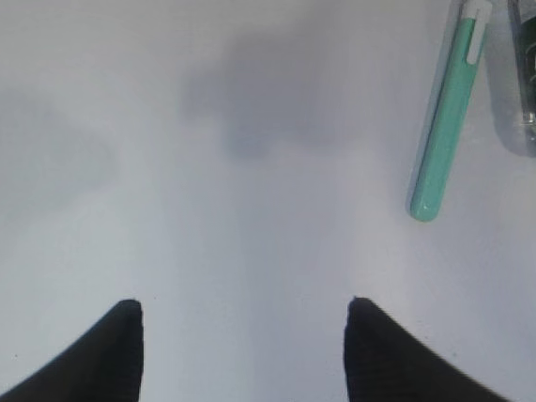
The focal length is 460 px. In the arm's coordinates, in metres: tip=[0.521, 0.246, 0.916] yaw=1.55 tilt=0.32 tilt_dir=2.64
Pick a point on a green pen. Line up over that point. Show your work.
Green pen: pixel (462, 68)
Going straight down, the gripper lands at: (203, 250)
Gap right in the picture ≈ 0.145 m
Gap up in the picture ≈ 0.103 m
Picture right, in the arm's axes = (cos(yaw), sin(yaw)) = (cos(1.55), sin(1.55)) = (0.021, 1.000)
Picture up, in the arm's axes = (-sin(yaw), cos(yaw)) = (-1.000, 0.021)
Move = gap right × picture right + gap up × picture up = 0.145 × (0.021, 1.000) + 0.103 × (-1.000, 0.021) = (-0.100, 0.147) m
Target = tip + move = (0.521, 0.246) + (-0.100, 0.147) = (0.421, 0.393) m
Distance to move = √((-0.100)² + 0.147²) = 0.178 m
Lined up to begin with (within 0.02 m)? 0.178 ≥ 0.02, so no
